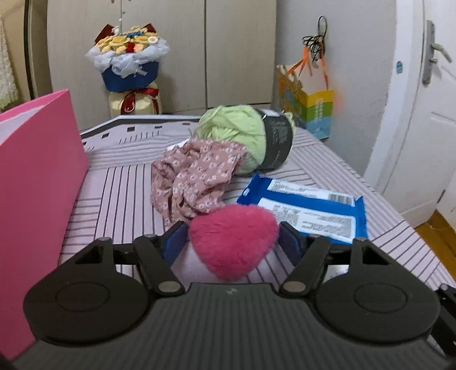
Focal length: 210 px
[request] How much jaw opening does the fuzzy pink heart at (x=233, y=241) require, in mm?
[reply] 64 millimeters
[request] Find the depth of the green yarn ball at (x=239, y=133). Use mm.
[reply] 213 millimeters
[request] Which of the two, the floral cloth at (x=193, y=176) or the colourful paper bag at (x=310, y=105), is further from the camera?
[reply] the colourful paper bag
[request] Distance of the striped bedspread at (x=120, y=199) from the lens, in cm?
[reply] 21.4 centimeters
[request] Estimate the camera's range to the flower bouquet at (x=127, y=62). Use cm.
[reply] 50.5 centimeters
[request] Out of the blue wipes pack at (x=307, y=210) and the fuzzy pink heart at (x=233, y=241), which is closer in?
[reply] the fuzzy pink heart
